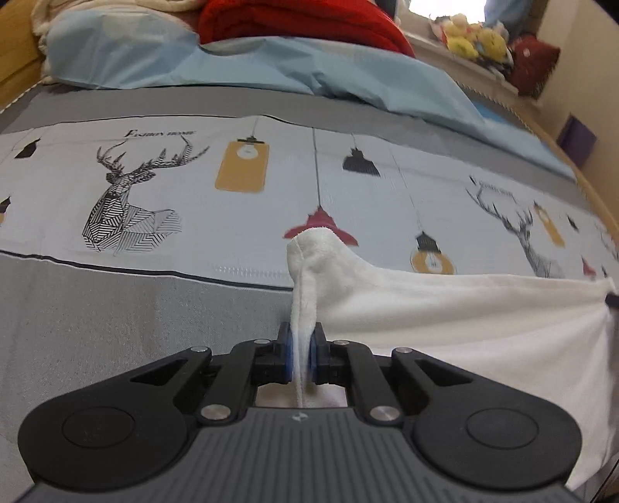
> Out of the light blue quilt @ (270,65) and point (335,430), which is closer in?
Point (335,430), by the look of it.
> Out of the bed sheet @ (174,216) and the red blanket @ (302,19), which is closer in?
The bed sheet, by the look of it.
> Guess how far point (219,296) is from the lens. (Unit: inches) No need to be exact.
Close to 10 inches.
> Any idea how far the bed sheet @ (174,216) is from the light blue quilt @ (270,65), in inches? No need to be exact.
Straight line: 19 inches.
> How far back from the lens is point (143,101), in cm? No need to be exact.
Estimated at 46 centimeters.
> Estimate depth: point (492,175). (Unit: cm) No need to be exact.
It's about 51 centimeters away.
